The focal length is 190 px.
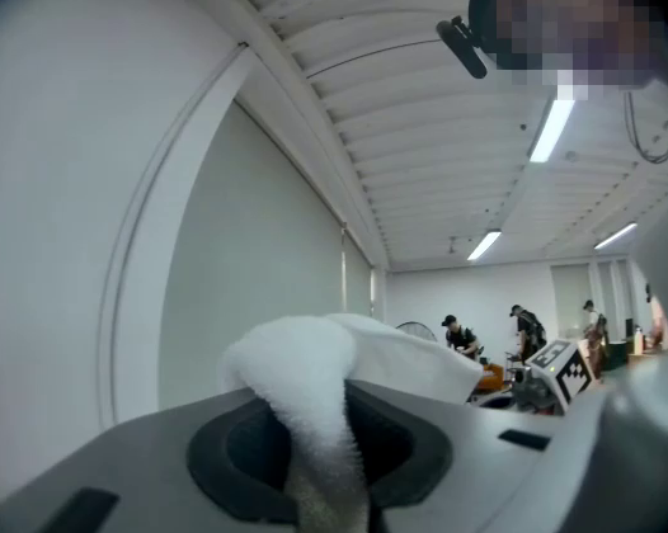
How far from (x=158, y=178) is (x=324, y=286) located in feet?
4.638

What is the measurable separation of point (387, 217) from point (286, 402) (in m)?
2.980

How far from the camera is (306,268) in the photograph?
1.388 meters

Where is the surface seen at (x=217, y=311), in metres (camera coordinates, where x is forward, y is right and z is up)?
(0.653, -0.453, -0.172)

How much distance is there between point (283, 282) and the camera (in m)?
1.097

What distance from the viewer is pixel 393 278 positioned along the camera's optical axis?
4737 millimetres

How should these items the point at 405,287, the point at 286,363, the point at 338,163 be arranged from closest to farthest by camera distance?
the point at 286,363 < the point at 338,163 < the point at 405,287

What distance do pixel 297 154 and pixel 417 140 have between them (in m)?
1.090

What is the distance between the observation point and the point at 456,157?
166.5cm

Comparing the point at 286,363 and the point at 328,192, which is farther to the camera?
the point at 328,192

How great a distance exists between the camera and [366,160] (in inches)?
72.49

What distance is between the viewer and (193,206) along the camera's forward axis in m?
0.610

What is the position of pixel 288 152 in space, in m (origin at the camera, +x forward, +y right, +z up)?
(1.280, -0.313, 0.839)

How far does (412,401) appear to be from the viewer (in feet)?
0.213

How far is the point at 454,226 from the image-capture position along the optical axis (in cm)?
287.3

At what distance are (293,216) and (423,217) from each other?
7.189ft

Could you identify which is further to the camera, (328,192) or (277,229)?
(328,192)

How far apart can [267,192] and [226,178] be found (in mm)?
301

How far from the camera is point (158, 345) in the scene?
278mm

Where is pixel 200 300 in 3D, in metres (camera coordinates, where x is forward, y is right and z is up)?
(0.590, -0.485, -0.116)

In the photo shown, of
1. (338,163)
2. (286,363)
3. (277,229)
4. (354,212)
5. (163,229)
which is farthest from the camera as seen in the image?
(354,212)

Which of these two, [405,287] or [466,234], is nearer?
[466,234]

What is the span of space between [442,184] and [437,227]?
103.6 centimetres
